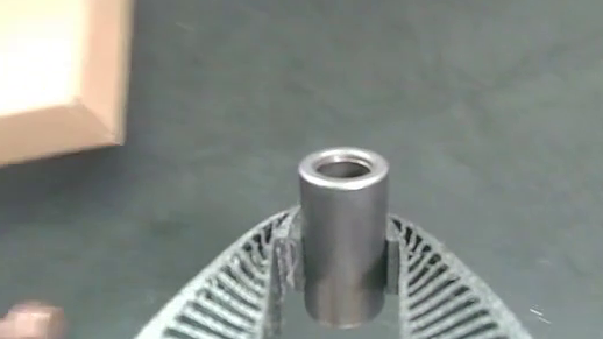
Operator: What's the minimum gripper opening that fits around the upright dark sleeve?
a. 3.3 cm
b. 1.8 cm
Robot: b
